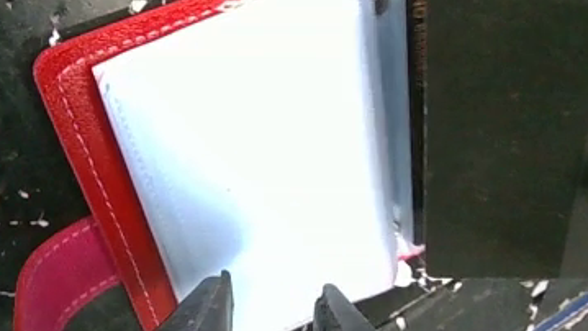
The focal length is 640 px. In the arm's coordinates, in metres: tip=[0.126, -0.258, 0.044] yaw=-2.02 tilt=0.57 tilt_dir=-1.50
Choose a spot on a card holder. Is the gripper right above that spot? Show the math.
Card holder: pixel (233, 120)
Spot straight below the gripper: (228, 239)
Error right in the image ≈ 0.004 m
Error up in the image ≈ 0.034 m
Image right, in the arm's axes = (cos(yaw), sin(yaw)) = (cos(-2.02), sin(-2.02)) = (-0.434, -0.901)
Image up, in the arm's axes = (-sin(yaw), cos(yaw)) = (0.901, -0.434)
Move = error right × image right + error up × image up = 0.004 × (-0.434, -0.901) + 0.034 × (0.901, -0.434) = (0.029, -0.018) m
New position = tip + move = (0.126, -0.258) + (0.029, -0.018) = (0.155, -0.276) m
Distance to move = √(0.029² + (-0.018)²) = 0.034 m
Lined up (within 0.02 m)? 0.034 ≥ 0.02, so no
